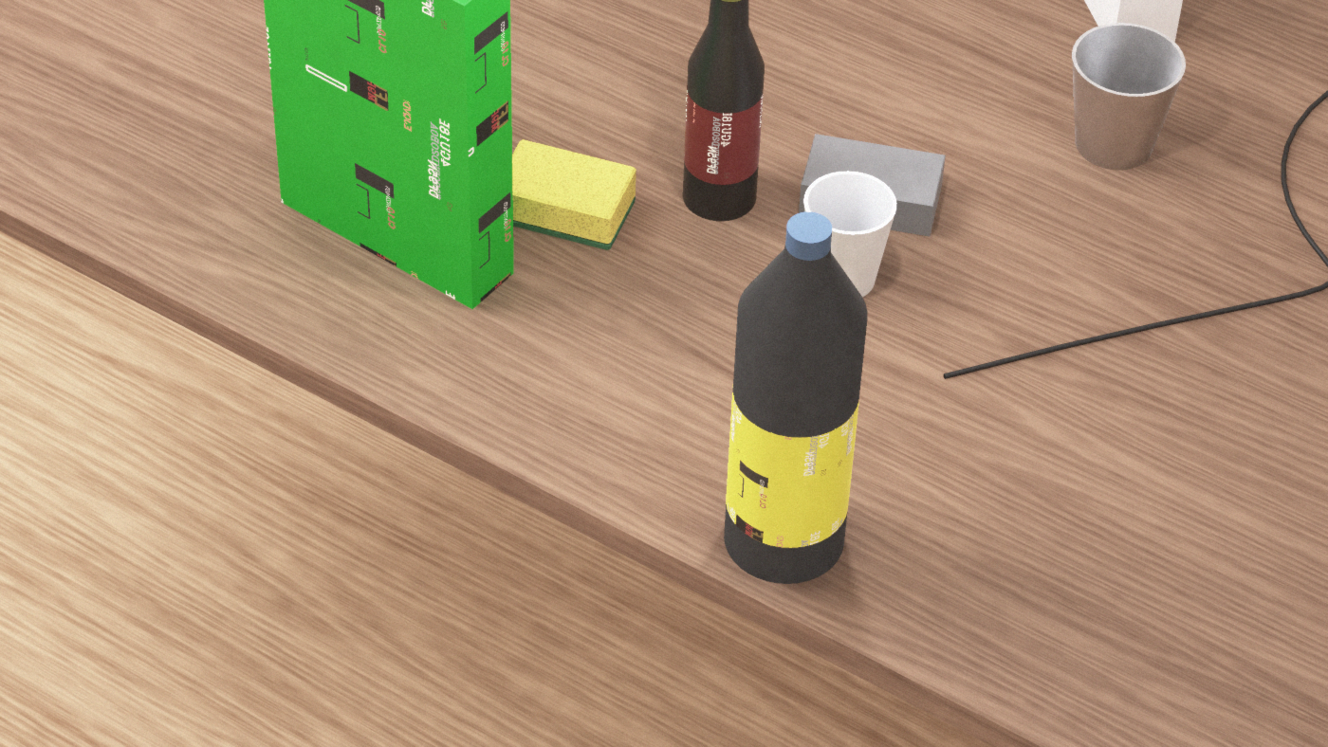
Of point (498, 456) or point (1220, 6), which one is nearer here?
point (498, 456)

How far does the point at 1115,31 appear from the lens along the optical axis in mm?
2523

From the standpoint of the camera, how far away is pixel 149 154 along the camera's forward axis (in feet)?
8.255

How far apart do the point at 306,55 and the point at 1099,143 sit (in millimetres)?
654

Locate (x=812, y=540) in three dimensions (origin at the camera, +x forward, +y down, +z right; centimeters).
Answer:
(218.6, 11.9, 10.5)

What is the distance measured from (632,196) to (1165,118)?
0.442 m

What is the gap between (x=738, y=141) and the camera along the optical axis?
2.420 meters

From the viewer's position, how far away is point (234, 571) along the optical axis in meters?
3.095

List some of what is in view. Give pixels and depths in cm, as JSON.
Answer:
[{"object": "sponge", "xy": [570, 194], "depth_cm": 244.2}, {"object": "cup", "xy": [1122, 92], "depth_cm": 255.8}]

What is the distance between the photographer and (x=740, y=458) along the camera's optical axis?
2.149m

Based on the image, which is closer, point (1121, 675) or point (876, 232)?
point (1121, 675)

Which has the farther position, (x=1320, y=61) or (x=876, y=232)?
(x=1320, y=61)

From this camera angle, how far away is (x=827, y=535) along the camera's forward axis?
2.192 meters

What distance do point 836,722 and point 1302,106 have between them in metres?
0.778

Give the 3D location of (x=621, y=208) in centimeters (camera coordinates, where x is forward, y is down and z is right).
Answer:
(245.3, -13.2, -3.4)

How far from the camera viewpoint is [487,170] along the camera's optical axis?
91.24 inches

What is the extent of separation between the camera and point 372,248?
2437mm

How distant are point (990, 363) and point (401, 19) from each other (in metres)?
0.525
